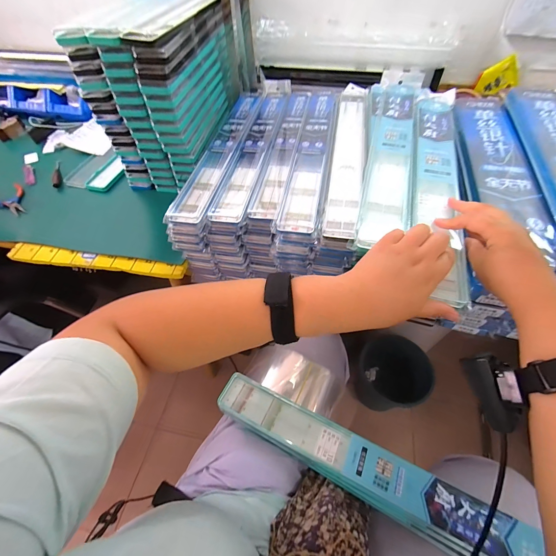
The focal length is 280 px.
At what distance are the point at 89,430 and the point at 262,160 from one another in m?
0.476

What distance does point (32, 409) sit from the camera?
0.169 m

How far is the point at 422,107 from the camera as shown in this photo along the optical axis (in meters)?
0.519

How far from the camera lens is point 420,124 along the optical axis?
48.4 cm

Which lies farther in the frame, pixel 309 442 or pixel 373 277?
pixel 309 442

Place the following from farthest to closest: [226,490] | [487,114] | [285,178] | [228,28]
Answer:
[228,28] > [487,114] > [285,178] > [226,490]

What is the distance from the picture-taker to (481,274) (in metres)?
0.308

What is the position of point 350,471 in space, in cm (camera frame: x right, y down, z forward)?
(9.6, 25.6, 37.3)

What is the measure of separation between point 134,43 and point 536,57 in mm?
870

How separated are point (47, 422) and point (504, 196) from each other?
0.561 m

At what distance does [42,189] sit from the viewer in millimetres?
700

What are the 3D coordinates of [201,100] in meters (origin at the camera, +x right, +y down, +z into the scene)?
(-0.161, -0.373, 0.590)

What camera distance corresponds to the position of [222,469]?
0.411 metres

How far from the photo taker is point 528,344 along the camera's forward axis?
0.262 metres

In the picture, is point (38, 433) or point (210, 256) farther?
point (210, 256)

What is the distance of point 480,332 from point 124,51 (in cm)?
75.1

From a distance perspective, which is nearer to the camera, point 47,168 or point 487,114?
point 487,114

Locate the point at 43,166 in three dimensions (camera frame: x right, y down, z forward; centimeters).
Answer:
(-62.2, -29.7, 74.8)

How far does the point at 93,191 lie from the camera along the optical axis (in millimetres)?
674

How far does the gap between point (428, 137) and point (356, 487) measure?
53.5 cm

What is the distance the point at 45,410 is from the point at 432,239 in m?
0.342

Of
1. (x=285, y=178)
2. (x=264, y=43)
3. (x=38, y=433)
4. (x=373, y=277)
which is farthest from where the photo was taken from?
(x=264, y=43)

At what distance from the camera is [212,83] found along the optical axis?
2.085 feet
